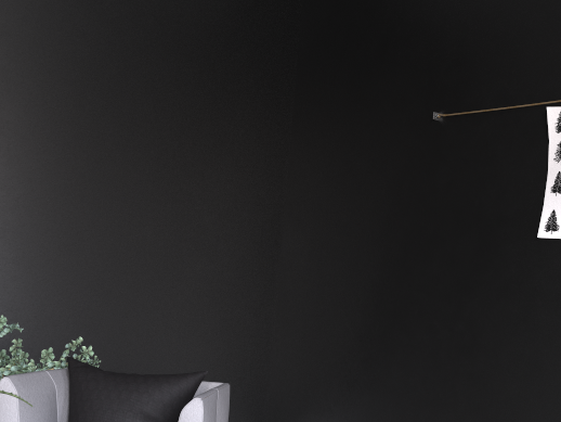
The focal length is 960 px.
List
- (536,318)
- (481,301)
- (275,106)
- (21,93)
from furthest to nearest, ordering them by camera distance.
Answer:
(275,106)
(21,93)
(481,301)
(536,318)

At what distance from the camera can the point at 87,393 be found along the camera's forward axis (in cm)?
378

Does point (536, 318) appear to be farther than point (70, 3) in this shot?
No

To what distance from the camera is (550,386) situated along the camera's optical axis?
4.11m

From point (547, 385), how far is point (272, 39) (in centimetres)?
282

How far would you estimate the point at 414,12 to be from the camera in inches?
204

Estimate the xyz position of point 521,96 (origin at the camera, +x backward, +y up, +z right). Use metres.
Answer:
(-4.48, 0.50, 1.06)

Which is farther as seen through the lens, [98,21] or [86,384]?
[98,21]

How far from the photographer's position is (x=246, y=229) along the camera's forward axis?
5.82 metres

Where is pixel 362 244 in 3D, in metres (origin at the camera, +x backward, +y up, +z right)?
(-5.29, -0.19, 0.44)

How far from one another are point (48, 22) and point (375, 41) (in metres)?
1.78

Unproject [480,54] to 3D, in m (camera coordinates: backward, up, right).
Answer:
(-4.73, 0.73, 0.93)

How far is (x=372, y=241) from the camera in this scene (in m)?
5.22

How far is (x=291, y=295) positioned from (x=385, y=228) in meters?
0.90

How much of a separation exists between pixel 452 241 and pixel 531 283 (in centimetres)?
54

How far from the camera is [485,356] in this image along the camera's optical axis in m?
4.43

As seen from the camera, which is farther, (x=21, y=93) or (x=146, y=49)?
(x=146, y=49)

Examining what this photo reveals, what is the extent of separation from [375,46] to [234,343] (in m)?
1.88

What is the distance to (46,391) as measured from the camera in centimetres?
370

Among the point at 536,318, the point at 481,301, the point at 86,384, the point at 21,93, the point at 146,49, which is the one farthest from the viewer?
the point at 146,49

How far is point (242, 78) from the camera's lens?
584cm

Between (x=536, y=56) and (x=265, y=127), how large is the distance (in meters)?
1.92

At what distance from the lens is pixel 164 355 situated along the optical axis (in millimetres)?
5475
